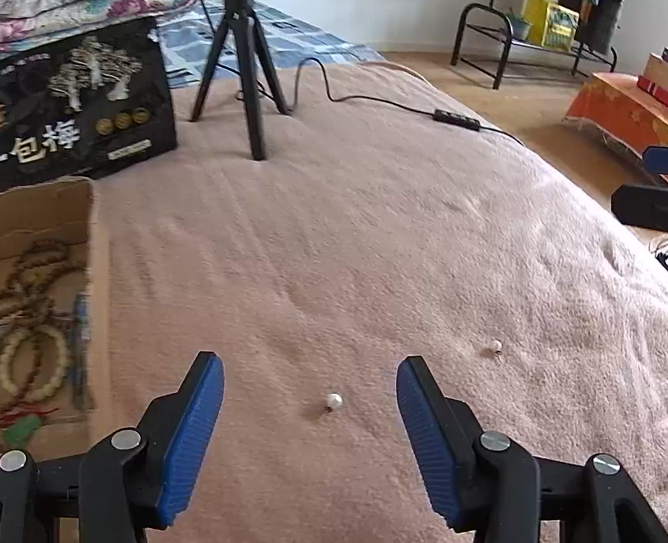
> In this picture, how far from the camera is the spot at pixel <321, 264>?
About 305 millimetres
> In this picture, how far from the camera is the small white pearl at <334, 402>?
About 224 millimetres
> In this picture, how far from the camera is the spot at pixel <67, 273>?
About 258 millimetres
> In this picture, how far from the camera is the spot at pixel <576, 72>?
About 2382 millimetres
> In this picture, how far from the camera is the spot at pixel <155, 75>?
About 345 millimetres
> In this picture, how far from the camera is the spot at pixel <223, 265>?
About 293 millimetres
